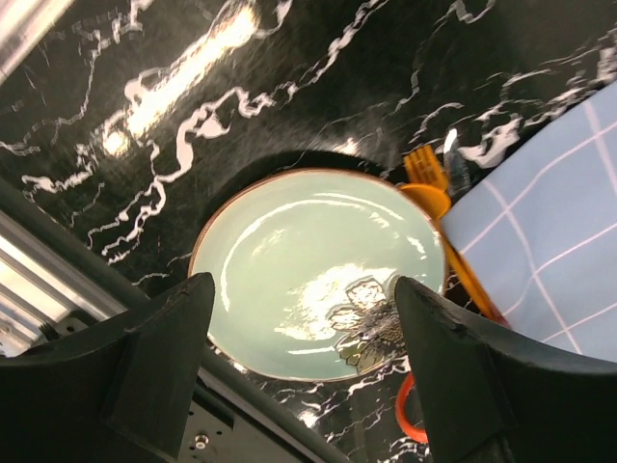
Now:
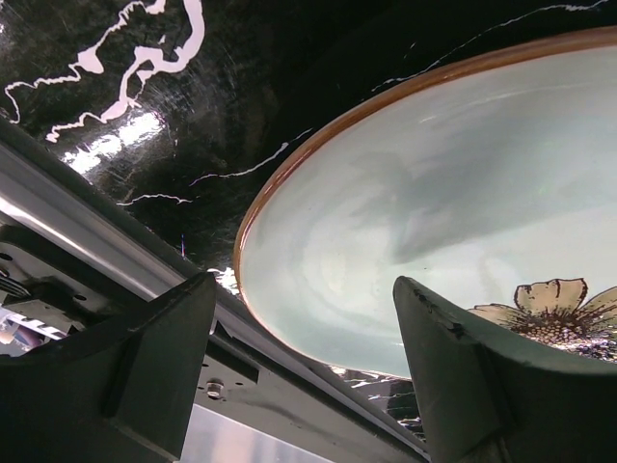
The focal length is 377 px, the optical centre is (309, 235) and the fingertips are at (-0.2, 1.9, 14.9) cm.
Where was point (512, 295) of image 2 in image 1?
[347, 298]
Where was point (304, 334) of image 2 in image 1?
[250, 353]
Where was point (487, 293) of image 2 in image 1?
[333, 298]
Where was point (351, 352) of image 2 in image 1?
[285, 364]
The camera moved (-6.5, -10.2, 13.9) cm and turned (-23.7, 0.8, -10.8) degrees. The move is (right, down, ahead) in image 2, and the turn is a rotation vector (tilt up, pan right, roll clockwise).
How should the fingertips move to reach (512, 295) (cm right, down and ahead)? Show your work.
In image 1: (347, 298)
Lens distortion: small
Corrected for the turn = (347, 298) rotated by (23.7, -0.8, 10.8) degrees = (344, 146)
Shift in x = 344 - 512 = -168 px
Pixels from centre = 344 - 309 = 35 px
Depth = (focal length * move right - pixels from centre * move ahead) / shift = (377 * (-6.5) - 35 * 13.9) / (-168) = (-2450.5 - 486.5) / (-168) = -2937 / (-168) = 17.5 cm
Right of the camera = (x - centre x) * depth / focal length = (512 - 309) * 17.5 / 377 = 9.4 cm
Down from the camera = (y - centre y) * depth / focal length = (295 - 235) * 17.5 / 377 = 2.8 cm
From the fingertips = (right, down, depth) - fingertips = (9.4, 2.8, 17.5) - (-0.2, 1.9, 14.9) = (9.6, 0.9, 2.6) cm
Between the fingers? no
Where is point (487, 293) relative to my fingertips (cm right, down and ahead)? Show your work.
In image 1: (333, 298)
Lens distortion: small
Corrected for the turn = (333, 298) rotated by (23.7, -0.8, 10.8) degrees = (331, 143)
Shift in x = 331 - 487 = -156 px
Pixels from centre = 331 - 309 = 22 px
Depth = (focal length * move right - pixels from centre * move ahead) / shift = (377 * (-6.5) - 22 * 13.9) / (-156) = (-2450.5 - 305.8) / (-156) = -2756.3 / (-156) = 17.7 cm
Right of the camera = (x - centre x) * depth / focal length = (487 - 309) * 17.7 / 377 = 8.4 cm
Down from the camera = (y - centre y) * depth / focal length = (293 - 235) * 17.7 / 377 = 2.7 cm
From the fingertips = (right, down, depth) - fingertips = (8.4, 2.7, 17.7) - (-0.2, 1.9, 14.9) = (8.6, 0.8, 2.8) cm
Between the fingers? no
